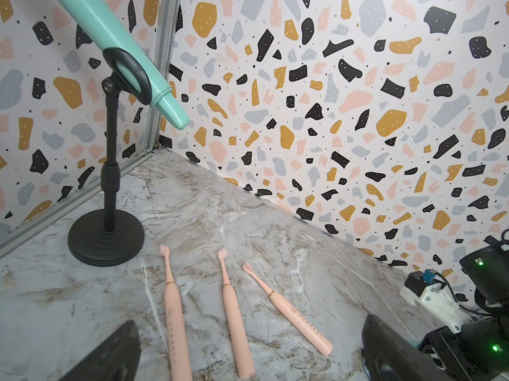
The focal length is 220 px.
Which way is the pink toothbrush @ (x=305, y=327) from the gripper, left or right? right
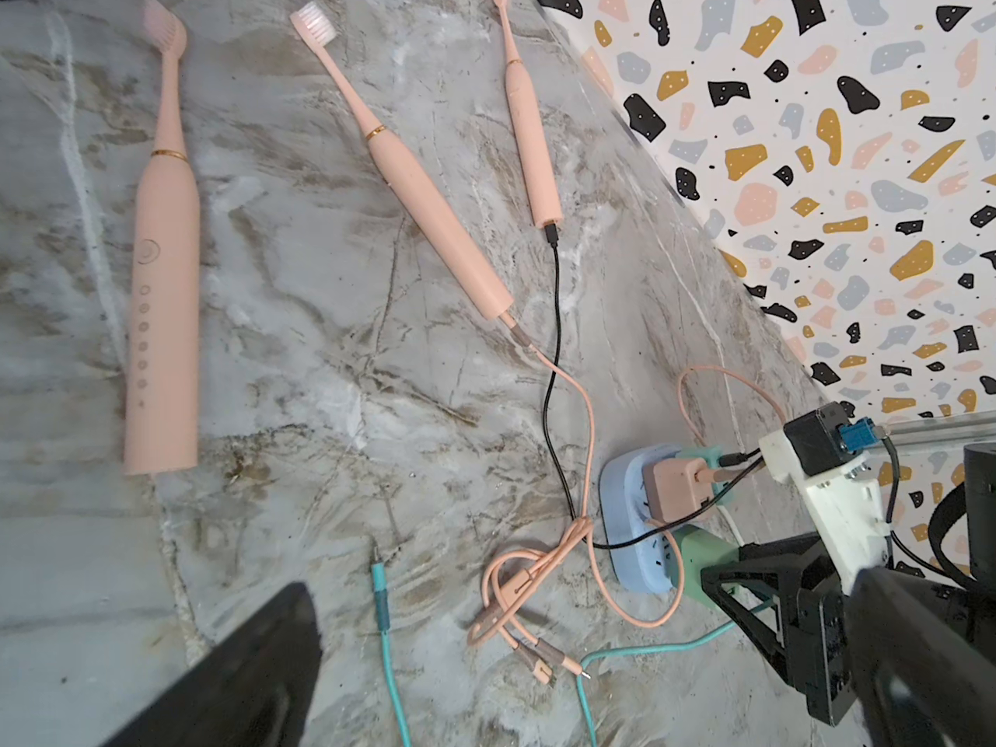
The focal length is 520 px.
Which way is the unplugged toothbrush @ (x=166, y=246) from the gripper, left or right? left
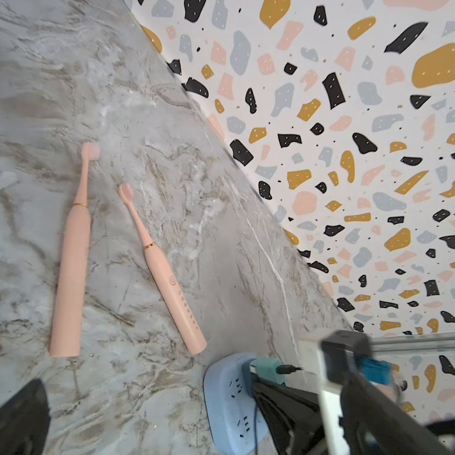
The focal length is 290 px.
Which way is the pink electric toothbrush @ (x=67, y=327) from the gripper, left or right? left
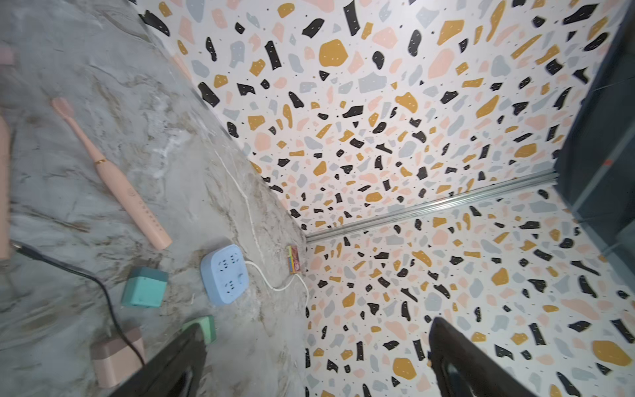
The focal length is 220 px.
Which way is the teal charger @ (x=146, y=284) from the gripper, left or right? left
